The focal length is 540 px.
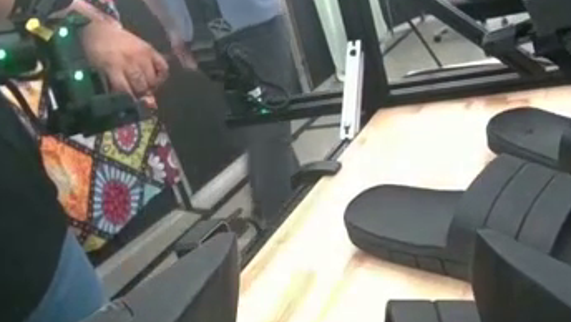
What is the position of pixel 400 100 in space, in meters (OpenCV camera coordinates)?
(0.172, -0.090, 0.792)

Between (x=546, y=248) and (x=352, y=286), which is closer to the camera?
(x=546, y=248)

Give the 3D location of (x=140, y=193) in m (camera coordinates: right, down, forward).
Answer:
(-0.689, 0.154, 2.596)

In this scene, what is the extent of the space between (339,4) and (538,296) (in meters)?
0.724

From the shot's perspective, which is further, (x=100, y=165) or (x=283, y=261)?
(x=100, y=165)

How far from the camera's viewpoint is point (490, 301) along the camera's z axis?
0.095 metres

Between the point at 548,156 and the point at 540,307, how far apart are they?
1.417 ft

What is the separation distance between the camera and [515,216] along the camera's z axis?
0.346 m

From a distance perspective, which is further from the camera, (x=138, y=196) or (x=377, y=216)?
(x=138, y=196)

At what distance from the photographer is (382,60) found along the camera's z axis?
784 millimetres

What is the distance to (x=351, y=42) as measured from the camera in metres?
0.782

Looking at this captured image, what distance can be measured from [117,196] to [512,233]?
2.315 meters

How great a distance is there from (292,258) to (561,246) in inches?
8.89

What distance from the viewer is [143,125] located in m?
2.635

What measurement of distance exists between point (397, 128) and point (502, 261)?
63.5cm

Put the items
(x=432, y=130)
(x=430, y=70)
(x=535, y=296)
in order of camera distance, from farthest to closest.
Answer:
(x=430, y=70), (x=432, y=130), (x=535, y=296)

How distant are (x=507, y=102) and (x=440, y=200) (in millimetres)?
308

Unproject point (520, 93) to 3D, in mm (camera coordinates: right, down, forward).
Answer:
(309, -88, 694)

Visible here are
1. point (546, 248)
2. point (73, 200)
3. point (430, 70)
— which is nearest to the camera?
point (546, 248)

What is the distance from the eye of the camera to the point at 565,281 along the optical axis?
0.079 m

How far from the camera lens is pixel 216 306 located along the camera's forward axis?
86mm

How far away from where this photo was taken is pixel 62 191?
2.222 meters

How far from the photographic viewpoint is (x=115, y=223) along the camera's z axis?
2454mm
